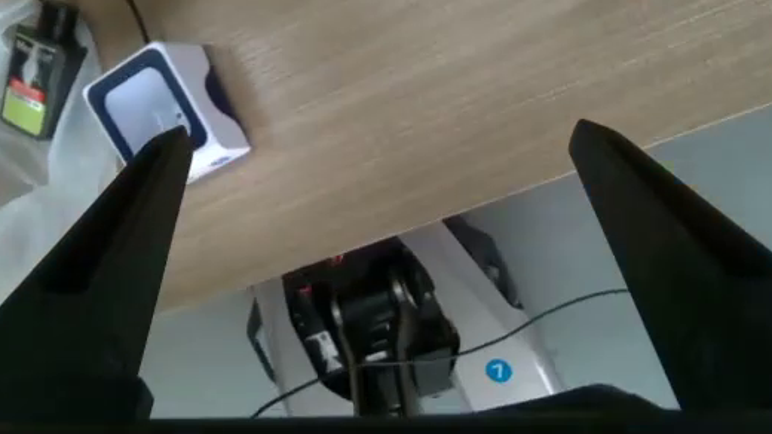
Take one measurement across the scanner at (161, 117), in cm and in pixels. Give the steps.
Physical size: about 10.5 cm
Edges: (113, 143), (220, 86)
Size in pixels = sqrt((220 - 113)^2 + (143 - 86)^2) = 121 px
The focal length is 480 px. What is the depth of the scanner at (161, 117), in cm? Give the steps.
Depth = focal length * physical size / size in pixels = 480 * 10.5 / 121 = 41.7 cm
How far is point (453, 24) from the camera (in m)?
0.389
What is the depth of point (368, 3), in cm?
40.6
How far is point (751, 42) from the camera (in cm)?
34.1
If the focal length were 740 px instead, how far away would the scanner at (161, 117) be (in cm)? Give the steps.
Depth = focal length * physical size / size in pixels = 740 * 10.5 / 121 = 64.2 cm
